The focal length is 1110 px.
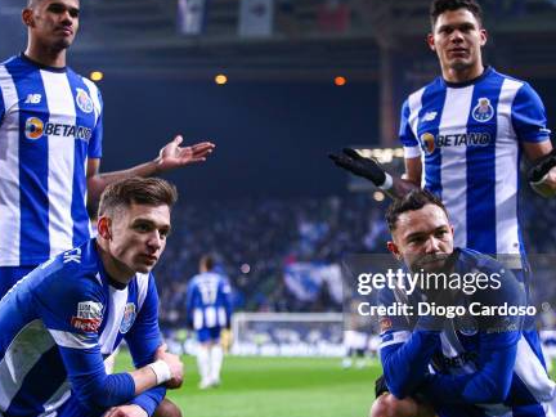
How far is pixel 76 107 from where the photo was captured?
4911mm

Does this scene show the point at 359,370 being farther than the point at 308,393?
Yes

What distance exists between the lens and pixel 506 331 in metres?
4.04

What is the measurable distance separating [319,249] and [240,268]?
2.54m

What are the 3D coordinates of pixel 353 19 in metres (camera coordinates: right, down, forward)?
(2.10, -5.25, 30.99)

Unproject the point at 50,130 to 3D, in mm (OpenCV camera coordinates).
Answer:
(-991, -340, 4849)

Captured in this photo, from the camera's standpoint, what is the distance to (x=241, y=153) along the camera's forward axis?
3677 centimetres

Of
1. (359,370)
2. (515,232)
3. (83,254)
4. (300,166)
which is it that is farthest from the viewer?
(300,166)

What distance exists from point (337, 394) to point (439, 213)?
404 inches

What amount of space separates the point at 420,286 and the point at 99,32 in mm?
30218

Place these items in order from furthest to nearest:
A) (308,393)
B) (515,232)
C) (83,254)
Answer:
1. (308,393)
2. (515,232)
3. (83,254)

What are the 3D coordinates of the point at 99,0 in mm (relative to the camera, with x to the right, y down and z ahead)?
(-4784, -5579, 29813)

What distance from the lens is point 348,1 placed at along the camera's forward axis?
27.1 meters

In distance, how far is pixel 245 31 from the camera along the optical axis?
85.5ft

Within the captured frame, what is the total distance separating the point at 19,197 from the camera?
479 cm

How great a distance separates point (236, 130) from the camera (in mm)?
36703

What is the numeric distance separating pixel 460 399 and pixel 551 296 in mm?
2282

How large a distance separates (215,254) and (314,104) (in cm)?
590

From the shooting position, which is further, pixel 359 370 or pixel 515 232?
pixel 359 370

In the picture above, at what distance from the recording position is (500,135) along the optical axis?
15.7 ft

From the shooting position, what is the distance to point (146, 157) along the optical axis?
36408 mm

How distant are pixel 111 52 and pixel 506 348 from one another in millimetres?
30492

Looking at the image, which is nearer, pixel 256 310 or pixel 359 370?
pixel 359 370
